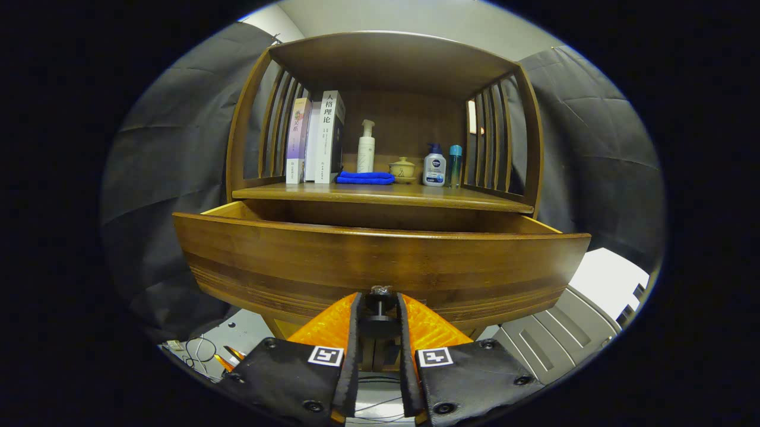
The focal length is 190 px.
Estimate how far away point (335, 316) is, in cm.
10.1
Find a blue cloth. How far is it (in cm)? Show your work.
Pixel: (378, 178)
Edges: (336, 177), (394, 179)
Span in the image = sqrt((394 - 336)^2 + (179 - 177)^2) = 58 px
Real span ≈ 12.9 cm
Depth = focal length * real span / span in the image = 190 * 12.9 / 58 = 42.3 cm
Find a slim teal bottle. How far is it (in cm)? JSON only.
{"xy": [455, 152], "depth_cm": 46.8}
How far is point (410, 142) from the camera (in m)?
0.543
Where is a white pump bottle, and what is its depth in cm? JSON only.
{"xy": [365, 153], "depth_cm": 45.5}
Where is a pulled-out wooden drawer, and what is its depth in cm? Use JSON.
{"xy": [283, 254], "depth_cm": 14.0}
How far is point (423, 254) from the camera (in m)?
0.140
